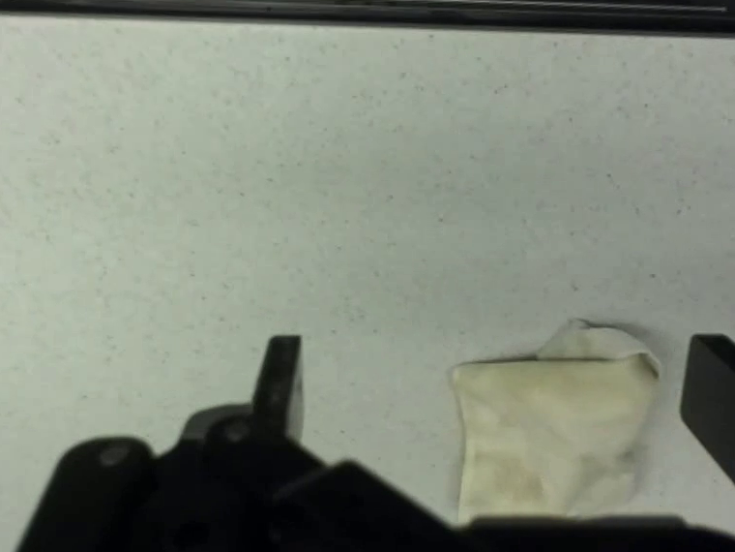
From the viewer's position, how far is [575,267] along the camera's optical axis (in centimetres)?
45.6

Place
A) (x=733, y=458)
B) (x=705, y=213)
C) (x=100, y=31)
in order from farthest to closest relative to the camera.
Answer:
(x=705, y=213) → (x=100, y=31) → (x=733, y=458)

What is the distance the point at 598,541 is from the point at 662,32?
38.5cm

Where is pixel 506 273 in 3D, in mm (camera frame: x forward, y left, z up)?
(458, -89, 2)

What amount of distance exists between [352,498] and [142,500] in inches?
1.28

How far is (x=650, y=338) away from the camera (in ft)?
1.565

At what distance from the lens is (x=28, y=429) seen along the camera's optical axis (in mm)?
509

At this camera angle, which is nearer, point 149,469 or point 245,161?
point 149,469

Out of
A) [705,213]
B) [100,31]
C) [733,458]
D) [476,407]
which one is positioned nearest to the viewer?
[733,458]

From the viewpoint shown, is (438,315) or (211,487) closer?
(211,487)

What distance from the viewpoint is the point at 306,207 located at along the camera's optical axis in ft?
1.440

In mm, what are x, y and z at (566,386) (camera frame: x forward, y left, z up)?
(454, -126, -70)

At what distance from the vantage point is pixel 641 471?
0.525 metres

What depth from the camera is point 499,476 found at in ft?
1.691

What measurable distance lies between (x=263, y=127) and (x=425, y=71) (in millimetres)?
100

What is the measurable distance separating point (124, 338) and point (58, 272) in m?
0.061

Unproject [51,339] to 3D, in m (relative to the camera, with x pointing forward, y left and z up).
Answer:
(0.478, 0.214, -0.043)

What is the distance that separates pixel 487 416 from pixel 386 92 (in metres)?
0.228

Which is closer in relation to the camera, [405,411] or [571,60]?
[571,60]

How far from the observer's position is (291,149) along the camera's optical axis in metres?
0.424

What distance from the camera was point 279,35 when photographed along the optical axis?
0.397 meters

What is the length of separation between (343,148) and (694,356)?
0.965 ft

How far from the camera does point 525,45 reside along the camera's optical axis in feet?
1.310
